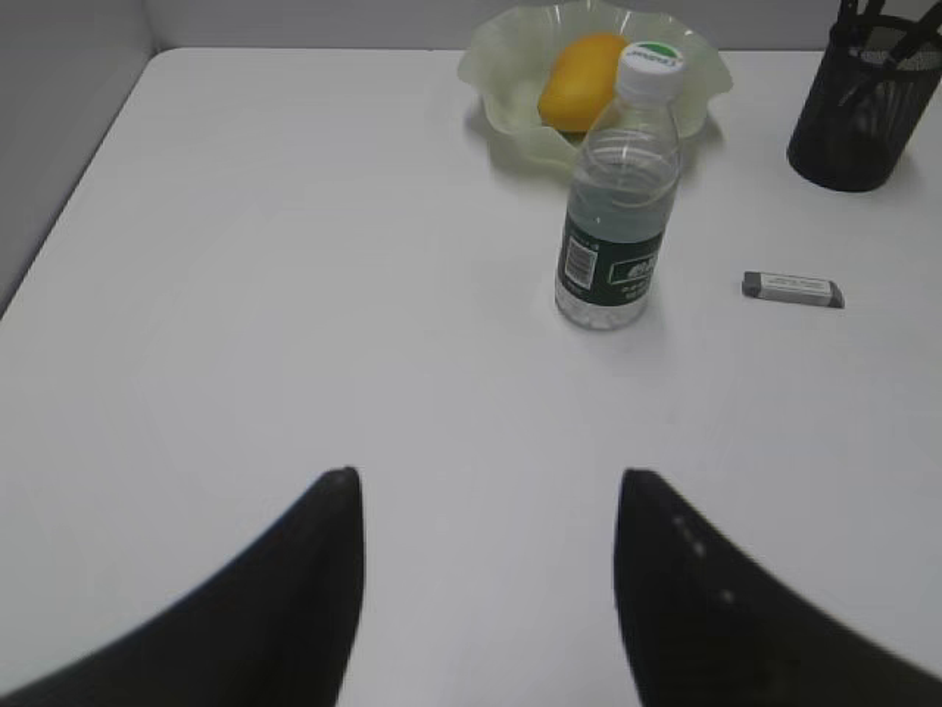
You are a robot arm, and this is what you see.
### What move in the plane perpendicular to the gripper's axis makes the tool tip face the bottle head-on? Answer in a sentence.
Aligning the claw with the bottle in the gripper frame takes 75 mm right and 8 mm up.

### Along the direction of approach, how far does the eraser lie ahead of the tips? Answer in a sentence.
The forward distance from the fingertips along the gripper's pointing direction to the eraser is 352 mm.

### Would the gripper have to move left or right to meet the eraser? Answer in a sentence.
To center on the eraser, the arm must translate right.

